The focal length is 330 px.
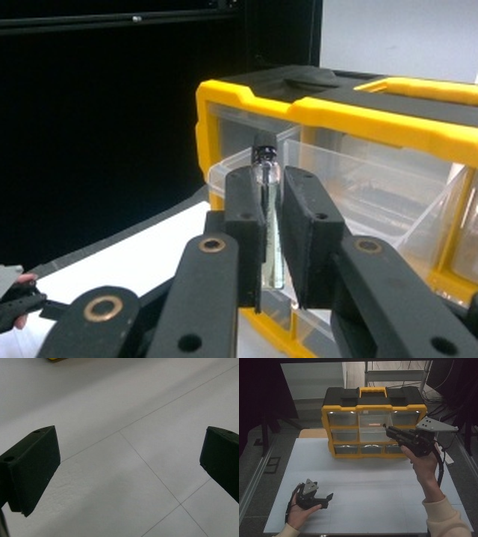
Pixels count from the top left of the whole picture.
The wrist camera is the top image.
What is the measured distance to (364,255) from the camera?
0.224ft

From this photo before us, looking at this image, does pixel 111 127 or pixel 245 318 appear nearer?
pixel 245 318

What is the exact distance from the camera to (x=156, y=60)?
1250 mm

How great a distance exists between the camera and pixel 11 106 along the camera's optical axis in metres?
1.023

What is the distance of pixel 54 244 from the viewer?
130.5 centimetres

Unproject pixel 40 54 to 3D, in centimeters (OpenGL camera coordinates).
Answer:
(-62.5, 39.4, -101.7)

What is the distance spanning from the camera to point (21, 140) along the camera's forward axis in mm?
1076

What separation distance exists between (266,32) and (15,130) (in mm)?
1074

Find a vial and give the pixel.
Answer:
(266,179)

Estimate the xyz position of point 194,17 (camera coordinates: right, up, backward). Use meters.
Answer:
(-0.170, 0.627, -1.249)

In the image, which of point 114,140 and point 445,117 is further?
point 114,140

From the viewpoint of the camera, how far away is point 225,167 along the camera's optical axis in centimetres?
20.7

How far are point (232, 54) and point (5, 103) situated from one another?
2.906ft

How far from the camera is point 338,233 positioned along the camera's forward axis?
76 mm

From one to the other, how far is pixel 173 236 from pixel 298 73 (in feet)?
1.271

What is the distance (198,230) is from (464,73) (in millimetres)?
1334

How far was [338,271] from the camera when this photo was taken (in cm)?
7.4

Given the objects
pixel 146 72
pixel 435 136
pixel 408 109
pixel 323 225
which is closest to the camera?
pixel 323 225
